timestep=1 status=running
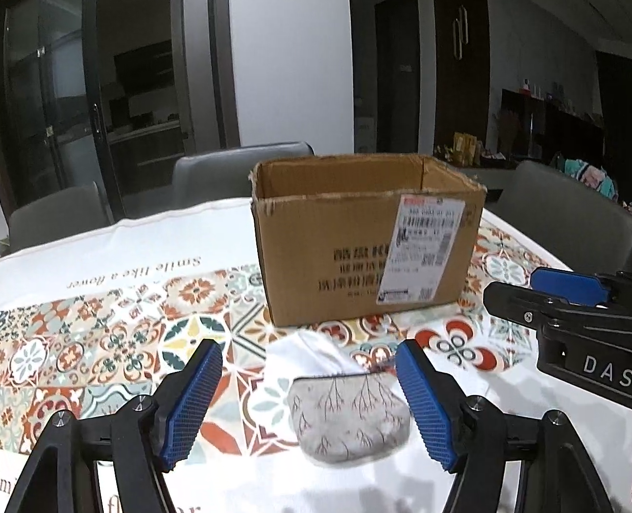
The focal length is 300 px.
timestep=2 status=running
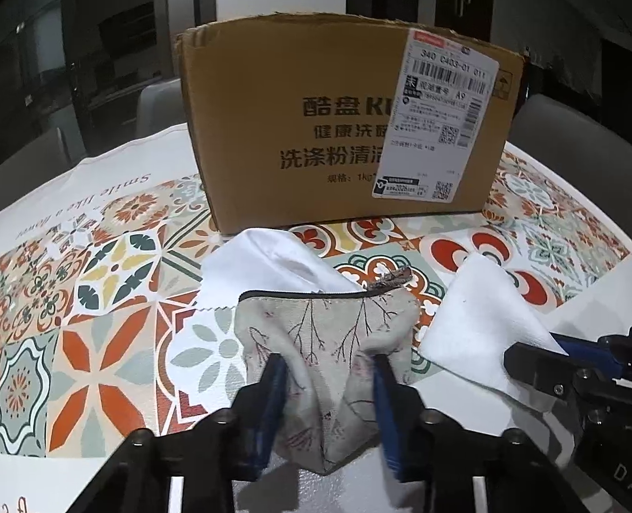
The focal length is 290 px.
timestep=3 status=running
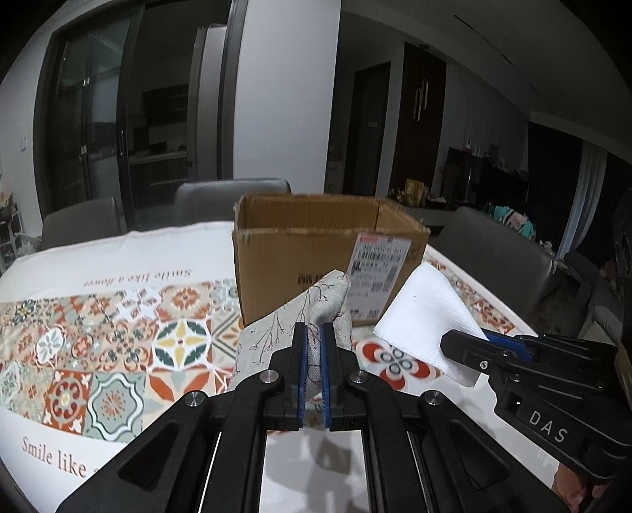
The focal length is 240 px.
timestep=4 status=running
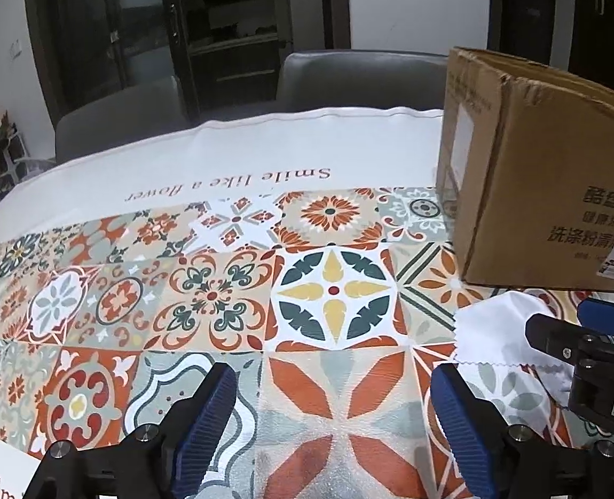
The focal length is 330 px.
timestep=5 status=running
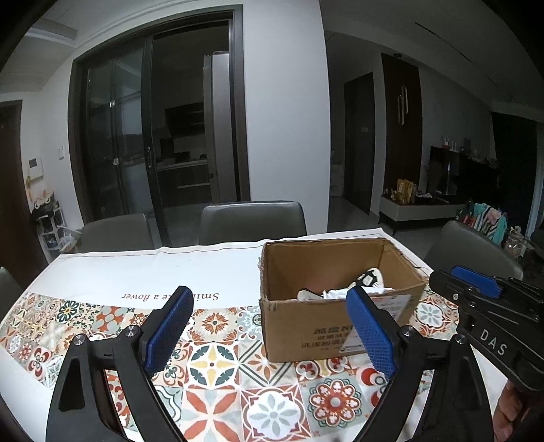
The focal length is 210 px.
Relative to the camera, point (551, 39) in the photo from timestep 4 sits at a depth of 167 cm.
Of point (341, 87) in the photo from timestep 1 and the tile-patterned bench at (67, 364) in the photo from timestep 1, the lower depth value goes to the tile-patterned bench at (67, 364) in the photo from timestep 1.
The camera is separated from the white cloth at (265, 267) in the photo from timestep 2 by 16 cm.
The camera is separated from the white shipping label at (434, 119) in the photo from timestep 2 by 17 cm.
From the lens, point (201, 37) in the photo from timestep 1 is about 113 cm away.
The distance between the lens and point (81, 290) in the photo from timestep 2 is 17 cm.
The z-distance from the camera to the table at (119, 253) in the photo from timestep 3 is 46 cm.
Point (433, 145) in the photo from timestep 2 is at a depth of 18 cm.
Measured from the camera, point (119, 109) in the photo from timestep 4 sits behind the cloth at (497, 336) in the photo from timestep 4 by 42 cm.
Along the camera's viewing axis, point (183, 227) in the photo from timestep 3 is 60 cm out.
